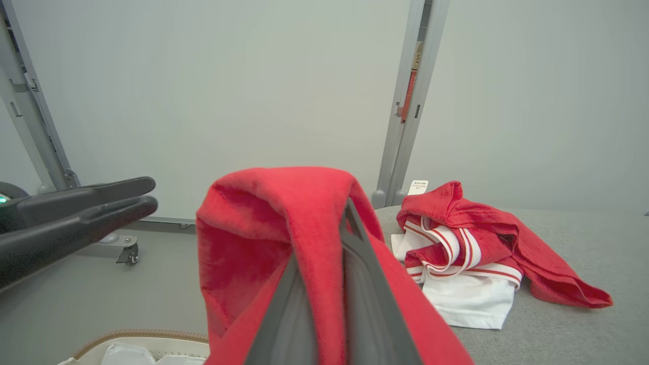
Which is farther away in this picture, the spot at pixel [70, 233] or the spot at pixel [233, 52]? the spot at pixel [233, 52]
Distance of the spot at pixel [293, 122] from the lens? [centimetres] Roughly is fine. Write numbers in words. seventy centimetres
Give me the range from the camera to the spot at pixel [508, 39]. [centimetres] Roughly is fine. Write numbers in words. fifty-nine centimetres
I need to know if the spot at pixel [412, 92] is closer than 40 centimetres to the camera. (yes/no) no
What is the distance between the spot at pixel [508, 39] and the spot at pixel [482, 252], measured point to point? [centimetres] Roughly is fine. Write numbers in words. sixty-one centimetres
